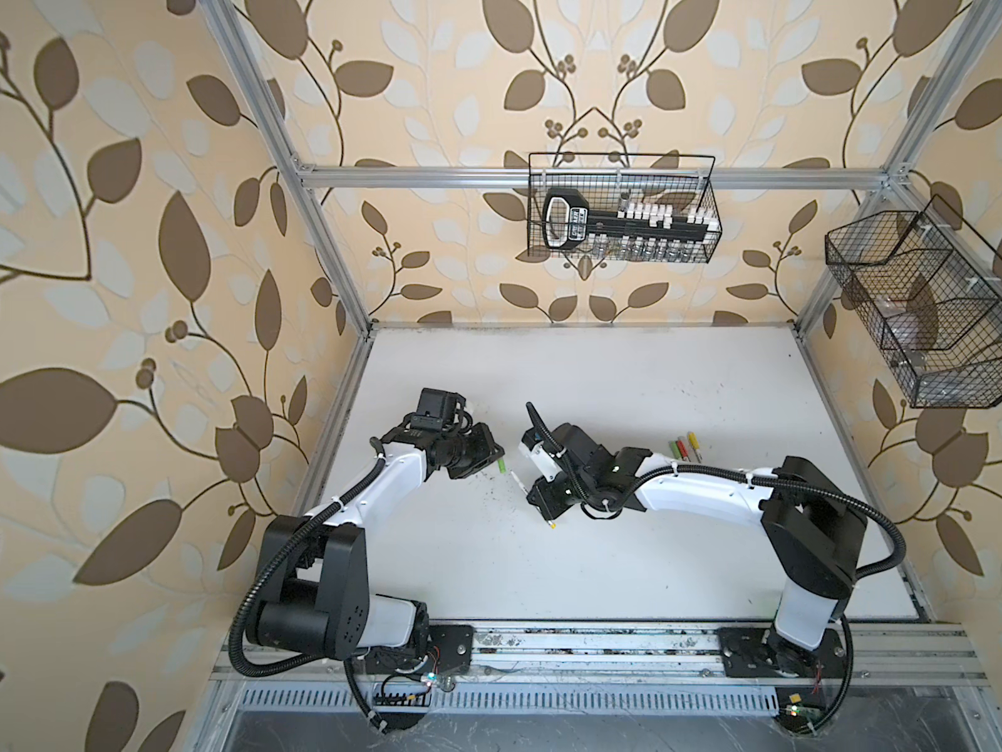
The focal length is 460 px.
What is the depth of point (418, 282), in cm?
119.0
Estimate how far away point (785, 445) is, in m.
0.993
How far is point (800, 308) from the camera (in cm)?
122.6
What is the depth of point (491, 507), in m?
0.923
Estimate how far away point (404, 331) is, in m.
1.247
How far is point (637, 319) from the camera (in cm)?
126.1
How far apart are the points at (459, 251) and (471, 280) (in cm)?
8.5
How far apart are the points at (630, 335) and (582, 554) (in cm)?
59.4
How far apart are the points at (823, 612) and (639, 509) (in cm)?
23.9
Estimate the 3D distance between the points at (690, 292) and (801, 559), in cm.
83.3
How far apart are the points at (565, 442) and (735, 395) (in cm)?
59.9
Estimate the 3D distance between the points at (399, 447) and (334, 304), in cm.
69.7
